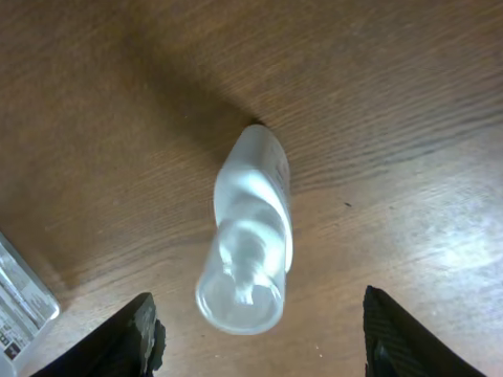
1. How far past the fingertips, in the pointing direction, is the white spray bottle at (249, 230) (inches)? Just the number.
1.6
